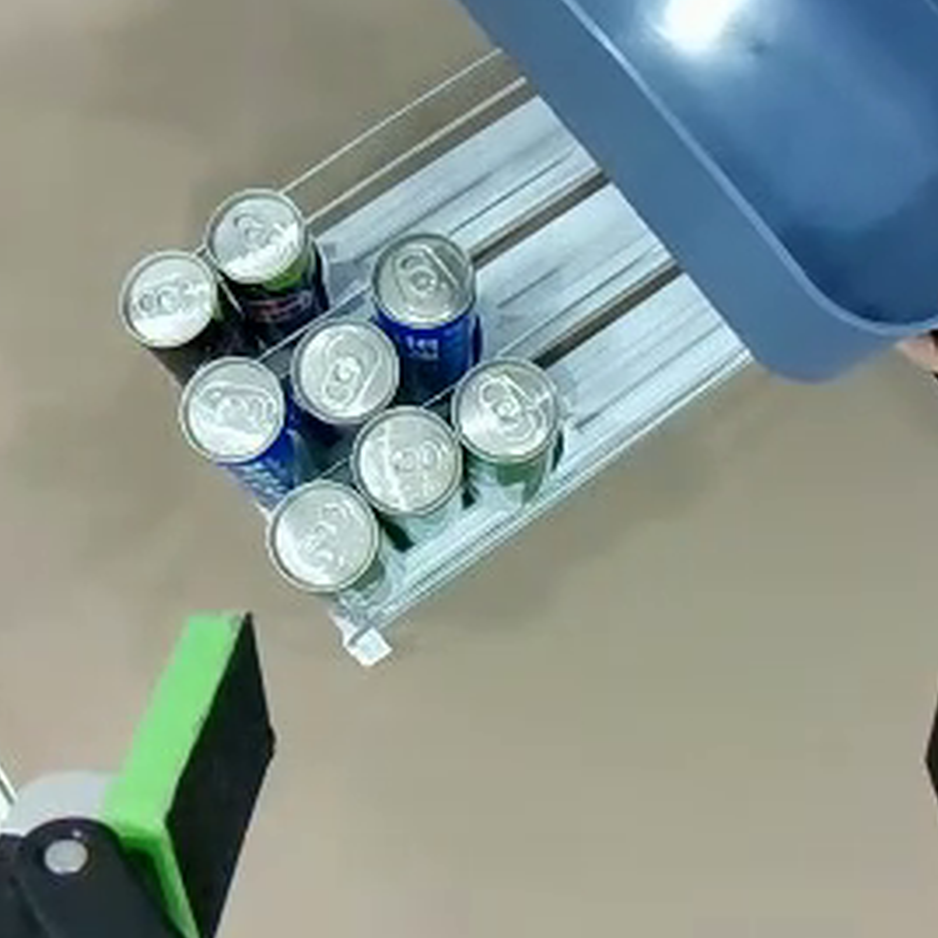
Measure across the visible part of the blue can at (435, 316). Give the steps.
Physical span ≈ 4.8 cm
Edges: (379, 322), (477, 312)
Span in the image = √((477 − 379)² + (322 − 312)²) = 99 px
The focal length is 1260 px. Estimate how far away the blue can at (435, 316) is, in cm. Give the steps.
Distance from the camera = focal length × physical span / span in the image = 1260 × 4.8 / 99 = 61.1 cm
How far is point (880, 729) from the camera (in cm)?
68.7
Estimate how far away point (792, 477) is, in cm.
73.3
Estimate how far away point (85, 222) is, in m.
0.765
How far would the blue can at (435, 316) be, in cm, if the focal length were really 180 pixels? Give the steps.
Distance from the camera = focal length × physical span / span in the image = 180 × 4.8 / 99 = 8.7 cm
